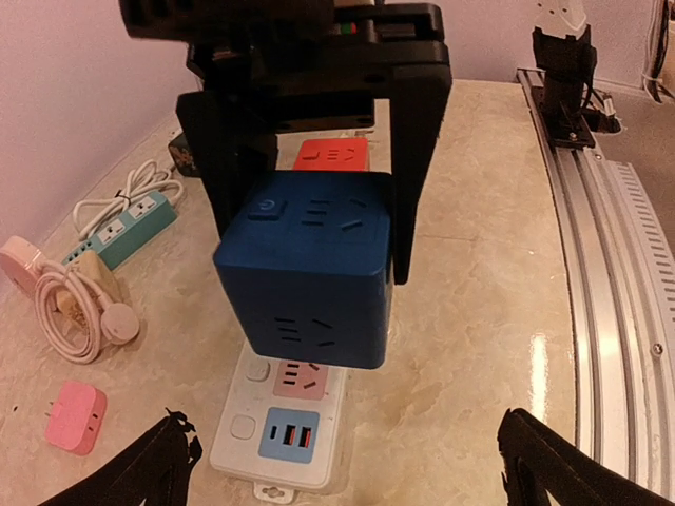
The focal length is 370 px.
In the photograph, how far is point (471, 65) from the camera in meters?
0.662

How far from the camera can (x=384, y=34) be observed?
0.114 meters

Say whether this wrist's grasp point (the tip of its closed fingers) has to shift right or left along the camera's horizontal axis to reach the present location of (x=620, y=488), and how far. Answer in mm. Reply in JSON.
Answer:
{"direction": "right", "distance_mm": 53}

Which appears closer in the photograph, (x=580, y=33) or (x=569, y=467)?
(x=569, y=467)

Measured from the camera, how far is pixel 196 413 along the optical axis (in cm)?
25.5

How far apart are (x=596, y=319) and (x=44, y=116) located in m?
0.795

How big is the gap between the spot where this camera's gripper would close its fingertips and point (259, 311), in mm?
57

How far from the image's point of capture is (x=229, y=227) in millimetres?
131

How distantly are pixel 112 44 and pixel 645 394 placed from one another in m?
0.928

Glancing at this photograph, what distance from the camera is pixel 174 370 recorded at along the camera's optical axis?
0.935ft

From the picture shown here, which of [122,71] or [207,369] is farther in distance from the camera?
[122,71]

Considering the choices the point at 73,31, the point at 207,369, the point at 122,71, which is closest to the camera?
the point at 207,369

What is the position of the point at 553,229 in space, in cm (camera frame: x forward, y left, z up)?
(32.6, -21.1, 2.4)

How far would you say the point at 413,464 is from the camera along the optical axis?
0.683ft

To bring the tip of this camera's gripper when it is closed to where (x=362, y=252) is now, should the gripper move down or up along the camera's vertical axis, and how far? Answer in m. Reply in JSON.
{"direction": "up", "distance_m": 0.051}

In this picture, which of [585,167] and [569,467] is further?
[585,167]

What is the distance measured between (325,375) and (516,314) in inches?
6.18

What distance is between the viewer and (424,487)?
0.196 m

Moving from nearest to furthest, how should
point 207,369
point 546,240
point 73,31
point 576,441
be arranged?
1. point 576,441
2. point 207,369
3. point 546,240
4. point 73,31

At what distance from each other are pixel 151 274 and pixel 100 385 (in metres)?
0.136

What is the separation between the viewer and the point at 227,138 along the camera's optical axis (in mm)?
132

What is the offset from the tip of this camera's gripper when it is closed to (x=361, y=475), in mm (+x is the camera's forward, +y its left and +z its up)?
(114, -13, -91)

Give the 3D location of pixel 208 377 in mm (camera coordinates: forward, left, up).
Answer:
(276, 105, -100)

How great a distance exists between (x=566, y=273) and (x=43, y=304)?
0.500 meters

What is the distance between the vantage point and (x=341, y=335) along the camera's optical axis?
134 mm

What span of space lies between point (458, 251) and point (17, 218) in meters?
0.647

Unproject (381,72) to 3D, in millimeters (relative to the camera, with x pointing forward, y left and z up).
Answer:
(116, -14, 61)
